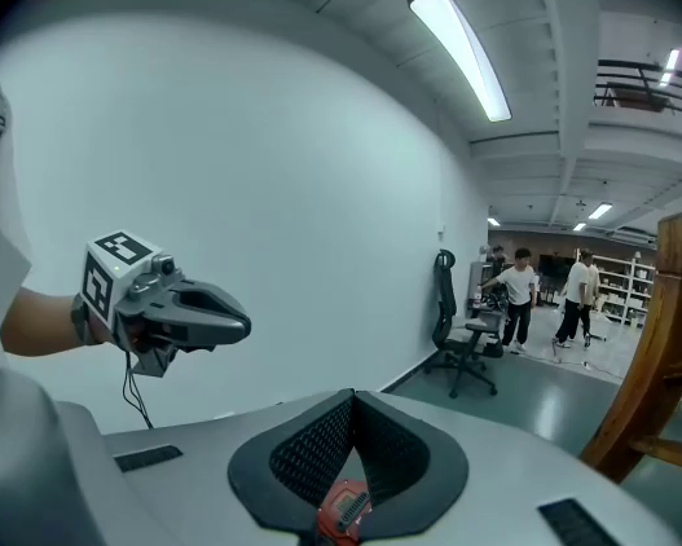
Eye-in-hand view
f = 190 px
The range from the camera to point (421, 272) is 56.9 in.
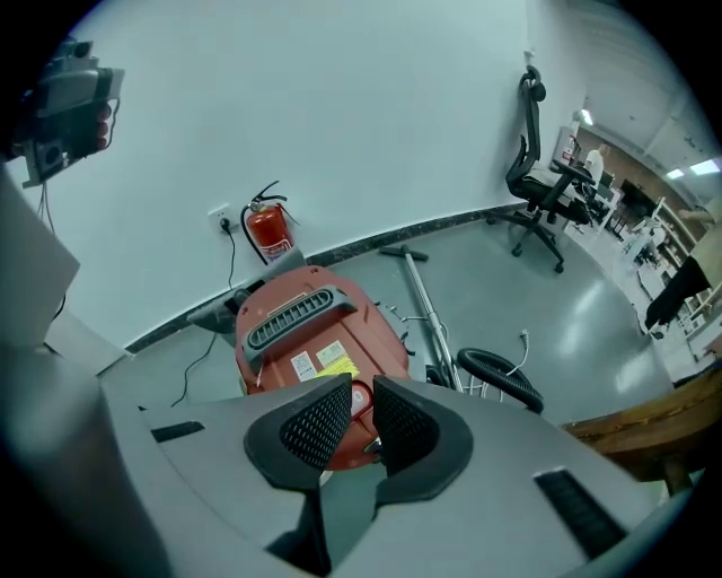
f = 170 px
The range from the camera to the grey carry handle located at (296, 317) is 6.8 in.
